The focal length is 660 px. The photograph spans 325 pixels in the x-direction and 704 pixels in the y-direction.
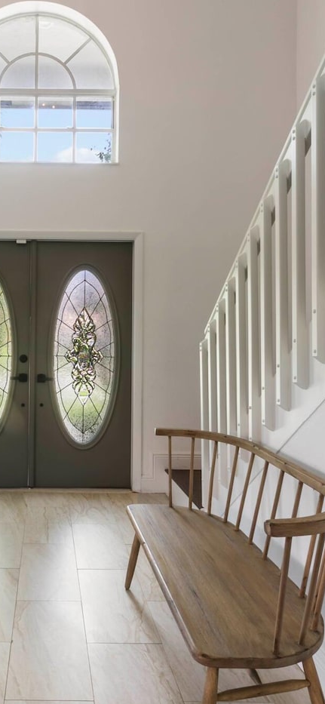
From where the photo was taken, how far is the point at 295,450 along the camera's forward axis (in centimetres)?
256

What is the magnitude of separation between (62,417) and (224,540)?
2.85 metres

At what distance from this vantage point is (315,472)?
7.79 ft

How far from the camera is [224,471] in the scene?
3379 mm

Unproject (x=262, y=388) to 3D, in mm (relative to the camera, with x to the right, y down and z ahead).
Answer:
(404, 144, 2685)

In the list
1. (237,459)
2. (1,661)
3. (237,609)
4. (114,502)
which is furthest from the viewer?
(114,502)

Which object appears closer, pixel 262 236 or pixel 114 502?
pixel 262 236

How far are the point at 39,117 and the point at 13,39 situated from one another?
707 millimetres

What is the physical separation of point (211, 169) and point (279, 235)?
9.91ft

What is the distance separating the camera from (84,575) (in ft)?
11.4

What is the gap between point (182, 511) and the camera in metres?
3.10

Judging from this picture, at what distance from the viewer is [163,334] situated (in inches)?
207

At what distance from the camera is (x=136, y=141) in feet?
17.2

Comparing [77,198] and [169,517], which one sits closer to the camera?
[169,517]

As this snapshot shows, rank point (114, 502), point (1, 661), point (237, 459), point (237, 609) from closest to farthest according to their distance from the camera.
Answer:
point (237, 609)
point (1, 661)
point (237, 459)
point (114, 502)

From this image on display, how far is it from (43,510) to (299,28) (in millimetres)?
4243

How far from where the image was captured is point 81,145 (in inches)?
214

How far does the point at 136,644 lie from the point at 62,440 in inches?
108

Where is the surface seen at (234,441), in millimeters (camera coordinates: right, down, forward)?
(320, 399, 2985)

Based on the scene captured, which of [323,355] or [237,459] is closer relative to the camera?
[323,355]

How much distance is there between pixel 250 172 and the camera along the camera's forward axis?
530 centimetres

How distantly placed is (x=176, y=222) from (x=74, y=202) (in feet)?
2.71

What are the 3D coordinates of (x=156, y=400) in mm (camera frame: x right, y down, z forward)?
(-48, 380, 5287)
